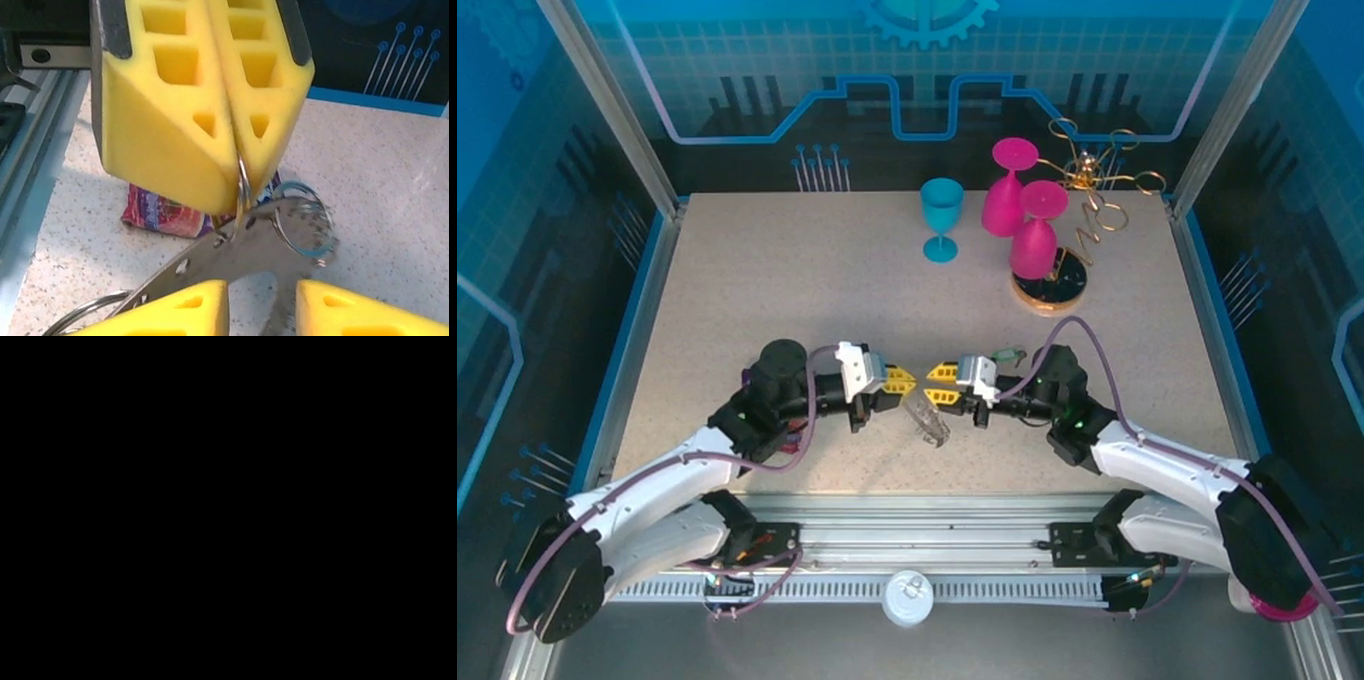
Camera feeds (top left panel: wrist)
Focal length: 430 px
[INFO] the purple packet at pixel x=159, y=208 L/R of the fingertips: left
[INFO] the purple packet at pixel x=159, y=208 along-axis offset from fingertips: 25 cm
